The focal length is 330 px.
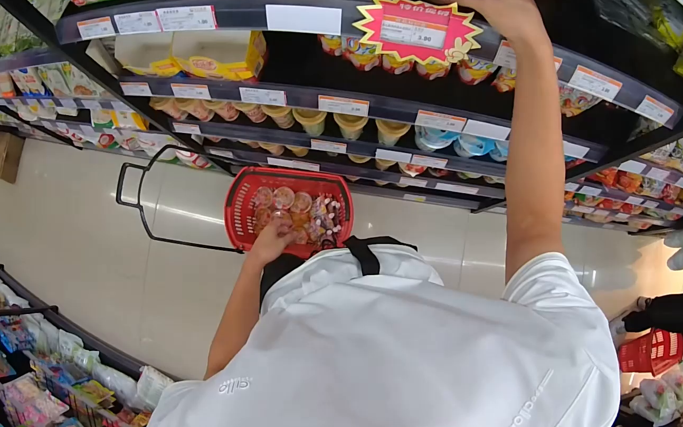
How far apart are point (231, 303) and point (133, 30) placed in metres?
0.484

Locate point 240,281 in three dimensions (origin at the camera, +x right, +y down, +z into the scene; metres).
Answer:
(-0.185, 0.128, 0.570)

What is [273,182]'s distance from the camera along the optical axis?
123.6cm

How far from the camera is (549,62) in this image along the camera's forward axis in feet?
0.883

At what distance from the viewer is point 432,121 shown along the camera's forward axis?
0.578 m

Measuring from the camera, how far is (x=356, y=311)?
360 millimetres

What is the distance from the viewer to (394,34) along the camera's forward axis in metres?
0.343

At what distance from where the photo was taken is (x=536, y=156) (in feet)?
1.049

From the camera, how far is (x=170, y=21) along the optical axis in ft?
1.129

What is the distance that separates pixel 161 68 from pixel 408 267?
59.6 cm

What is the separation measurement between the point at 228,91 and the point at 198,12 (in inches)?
9.88

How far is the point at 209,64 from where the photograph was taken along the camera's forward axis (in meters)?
0.490

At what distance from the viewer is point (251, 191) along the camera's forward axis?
1.271 m

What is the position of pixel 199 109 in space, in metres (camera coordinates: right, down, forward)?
(-0.372, -0.263, 0.753)

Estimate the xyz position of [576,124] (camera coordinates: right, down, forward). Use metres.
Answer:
(0.503, -0.174, 0.540)

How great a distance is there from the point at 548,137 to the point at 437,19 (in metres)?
0.189
